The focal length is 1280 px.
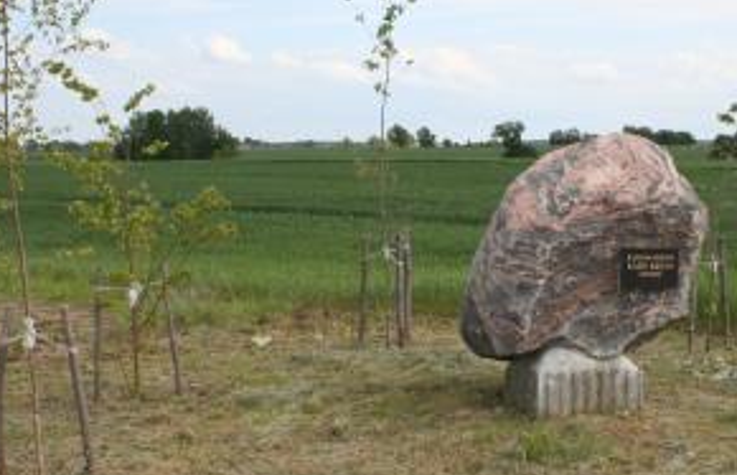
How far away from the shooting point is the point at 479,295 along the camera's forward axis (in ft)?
34.6

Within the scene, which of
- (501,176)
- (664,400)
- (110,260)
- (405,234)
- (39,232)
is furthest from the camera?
(501,176)

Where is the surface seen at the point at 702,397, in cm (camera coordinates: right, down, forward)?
(305, 146, 1146)

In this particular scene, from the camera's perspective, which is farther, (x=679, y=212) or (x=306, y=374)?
(x=306, y=374)

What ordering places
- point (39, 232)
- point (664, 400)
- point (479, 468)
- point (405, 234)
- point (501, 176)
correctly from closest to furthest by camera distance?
point (479, 468) → point (664, 400) → point (405, 234) → point (39, 232) → point (501, 176)

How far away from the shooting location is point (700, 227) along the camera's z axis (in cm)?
1061

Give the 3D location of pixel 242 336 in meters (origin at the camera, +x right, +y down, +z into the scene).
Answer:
(-1.53, 1.22, 15.89)

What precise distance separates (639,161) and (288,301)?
8.22m

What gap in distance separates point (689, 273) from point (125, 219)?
5116 millimetres

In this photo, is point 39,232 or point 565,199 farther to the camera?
point 39,232

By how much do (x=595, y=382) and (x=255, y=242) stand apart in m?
16.9

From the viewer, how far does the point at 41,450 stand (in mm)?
9982

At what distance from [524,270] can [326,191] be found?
35.1 metres

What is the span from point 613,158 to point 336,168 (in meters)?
51.0

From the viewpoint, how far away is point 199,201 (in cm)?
1222

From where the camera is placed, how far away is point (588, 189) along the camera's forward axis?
34.1ft

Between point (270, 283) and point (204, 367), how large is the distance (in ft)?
17.6

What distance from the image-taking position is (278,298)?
18272mm

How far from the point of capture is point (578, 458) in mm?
9385

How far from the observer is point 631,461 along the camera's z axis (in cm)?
936

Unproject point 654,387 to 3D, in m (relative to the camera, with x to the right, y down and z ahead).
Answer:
(2.69, 1.42, 11.88)

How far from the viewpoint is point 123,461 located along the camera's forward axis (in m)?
10.00
